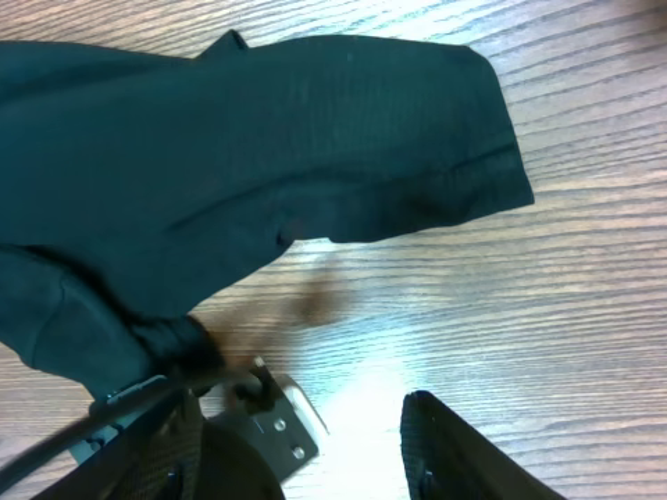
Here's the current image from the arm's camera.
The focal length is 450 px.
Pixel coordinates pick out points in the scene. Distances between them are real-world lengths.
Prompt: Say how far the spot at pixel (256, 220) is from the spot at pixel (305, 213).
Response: It comes to 1.4 in.

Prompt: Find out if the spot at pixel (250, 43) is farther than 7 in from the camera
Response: Yes

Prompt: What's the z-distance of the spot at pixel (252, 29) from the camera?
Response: Maybe 11.1 in.

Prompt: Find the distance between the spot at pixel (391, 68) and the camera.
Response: About 10.7 in.

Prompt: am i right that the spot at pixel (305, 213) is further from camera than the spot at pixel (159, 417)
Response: Yes

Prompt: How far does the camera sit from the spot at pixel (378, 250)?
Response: Looks like 12.1 in.

